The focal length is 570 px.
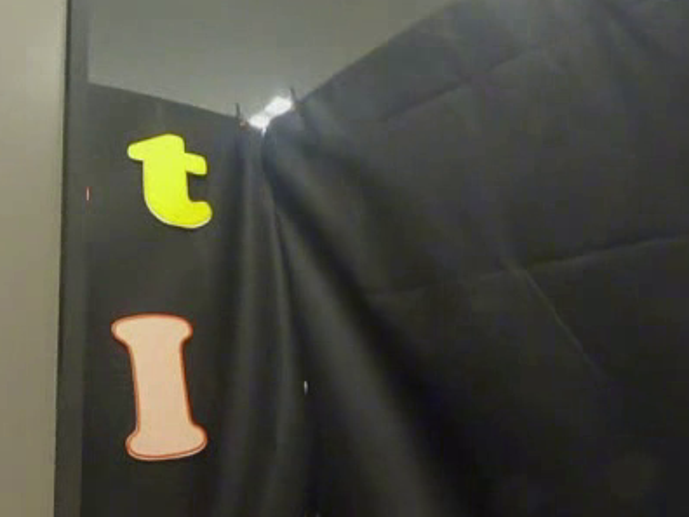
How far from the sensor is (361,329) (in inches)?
42.81

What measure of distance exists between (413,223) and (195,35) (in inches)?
35.86

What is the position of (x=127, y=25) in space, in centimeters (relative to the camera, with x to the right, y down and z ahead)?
(-49.0, -73.0, 132.0)

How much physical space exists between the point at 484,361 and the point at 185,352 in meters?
0.553

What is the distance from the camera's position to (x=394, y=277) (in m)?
1.045

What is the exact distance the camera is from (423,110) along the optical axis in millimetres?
1037

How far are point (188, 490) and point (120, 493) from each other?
0.448 ft

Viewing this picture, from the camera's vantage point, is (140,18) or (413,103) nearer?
(413,103)

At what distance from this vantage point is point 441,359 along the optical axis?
943 millimetres

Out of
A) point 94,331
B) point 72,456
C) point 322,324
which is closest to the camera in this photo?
point 72,456

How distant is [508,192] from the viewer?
0.887 m

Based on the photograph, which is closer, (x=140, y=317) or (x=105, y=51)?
(x=140, y=317)

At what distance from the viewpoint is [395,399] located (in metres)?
0.997

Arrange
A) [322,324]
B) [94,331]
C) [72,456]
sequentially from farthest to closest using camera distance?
1. [322,324]
2. [94,331]
3. [72,456]

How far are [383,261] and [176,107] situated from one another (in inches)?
25.93

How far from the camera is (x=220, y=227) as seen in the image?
3.941 feet

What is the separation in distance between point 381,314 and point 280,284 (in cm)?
27.7

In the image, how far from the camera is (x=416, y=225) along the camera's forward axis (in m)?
1.024

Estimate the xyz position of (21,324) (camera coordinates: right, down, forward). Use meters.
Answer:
(-0.194, 0.044, 0.293)

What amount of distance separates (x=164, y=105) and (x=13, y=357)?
3.660ft

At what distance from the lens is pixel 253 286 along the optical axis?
3.876 ft

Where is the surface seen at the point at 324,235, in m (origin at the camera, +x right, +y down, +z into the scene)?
(-0.041, -0.052, 1.196)

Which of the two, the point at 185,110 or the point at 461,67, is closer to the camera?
the point at 461,67
